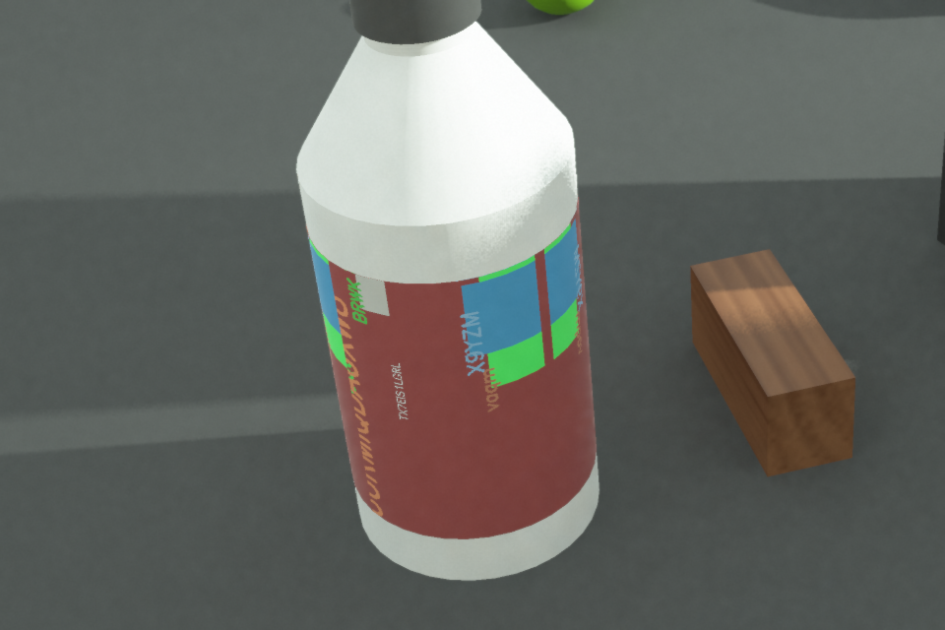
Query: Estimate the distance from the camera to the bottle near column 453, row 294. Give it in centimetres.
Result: ~40 cm.
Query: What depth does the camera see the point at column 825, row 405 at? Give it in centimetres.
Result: ~47 cm.
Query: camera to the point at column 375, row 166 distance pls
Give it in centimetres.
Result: ~39 cm.
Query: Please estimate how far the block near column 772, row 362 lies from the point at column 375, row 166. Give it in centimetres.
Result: ~14 cm.
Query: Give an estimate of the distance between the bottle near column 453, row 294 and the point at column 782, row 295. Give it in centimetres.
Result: ~13 cm.
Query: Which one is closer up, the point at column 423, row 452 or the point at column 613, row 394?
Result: The point at column 423, row 452.
